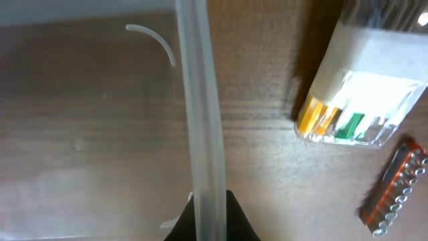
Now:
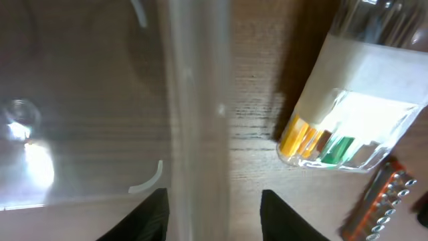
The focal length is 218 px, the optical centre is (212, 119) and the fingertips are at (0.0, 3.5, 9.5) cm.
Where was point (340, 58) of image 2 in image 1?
[347, 42]
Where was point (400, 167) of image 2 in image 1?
[417, 146]
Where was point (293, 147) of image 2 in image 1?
[309, 124]
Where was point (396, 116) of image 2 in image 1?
[401, 93]
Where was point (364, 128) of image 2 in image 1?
[372, 104]
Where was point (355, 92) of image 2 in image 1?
[362, 71]
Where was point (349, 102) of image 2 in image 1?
[356, 81]
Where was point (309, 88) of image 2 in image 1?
[322, 69]
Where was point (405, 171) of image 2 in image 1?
[422, 150]
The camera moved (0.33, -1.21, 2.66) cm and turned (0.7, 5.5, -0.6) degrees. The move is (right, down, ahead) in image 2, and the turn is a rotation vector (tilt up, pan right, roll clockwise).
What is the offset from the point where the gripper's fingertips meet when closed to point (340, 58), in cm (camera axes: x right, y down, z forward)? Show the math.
Same point in image 1: (347, 42)
Lens distortion: small
Corrected for the turn = (347, 42) rotated by (-0.7, -5.5, 0.6) degrees = (320, 50)
Parallax in x = 320 - 340 = -20 px
Pixels from centre = 320 - 212 = 108 px
Depth = (focal length * move right - pixels from centre * move ahead) / parallax = (218 * 0.33 - 108 * 2.66) / (-20) = (71.94 - 287.28) / (-20) = -215.34 / (-20) = 10.8 cm
Right of the camera = (x - centre x) * depth / focal length = (340 - 212) * 10.8 / 218 = 6.3 cm
Down from the camera = (y - centre y) * depth / focal length = (58 - 119) * 10.8 / 218 = -3.0 cm
Offset = (right, down, depth) - fingertips = (6.3, -3.0, 10.8) - (0.0, 3.5, 9.5) = (6.3, -6.5, 1.3) cm
Between the fingers? no
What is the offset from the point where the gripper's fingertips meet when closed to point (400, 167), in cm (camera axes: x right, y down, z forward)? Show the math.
Same point in image 1: (417, 146)
Lens distortion: small
Corrected for the turn = (417, 146) rotated by (-0.7, -5.5, 0.6) degrees = (381, 148)
Parallax in x = 381 - 400 = -19 px
Pixels from centre = 381 - 212 = 169 px
Depth = (focal length * move right - pixels from centre * move ahead) / parallax = (218 * 0.33 - 169 * 2.66) / (-19) = (71.94 - 449.54) / (-19) = -377.6 / (-19) = 19.9 cm
Right of the camera ~ 17.5 cm
Down from the camera ~ 4.4 cm
Offset = (right, down, depth) - fingertips = (17.5, 4.4, 19.9) - (0.0, 3.5, 9.5) = (17.5, 0.9, 10.4) cm
Between the fingers? no
